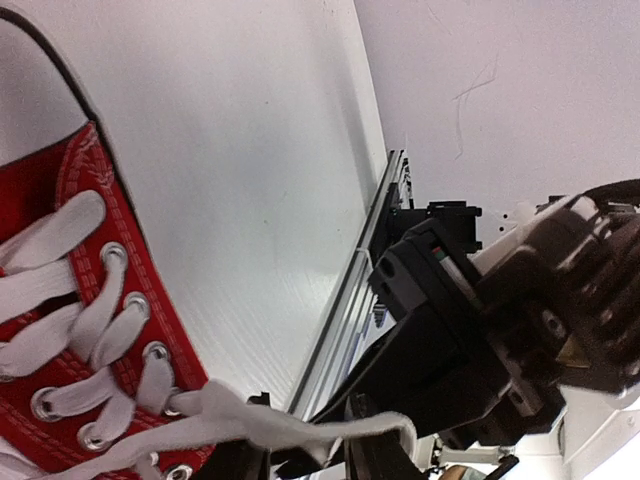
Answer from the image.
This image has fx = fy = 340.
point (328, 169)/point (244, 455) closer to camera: point (244, 455)
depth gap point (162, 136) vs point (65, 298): 85 mm
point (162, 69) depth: 151 mm
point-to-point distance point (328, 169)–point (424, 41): 335 mm
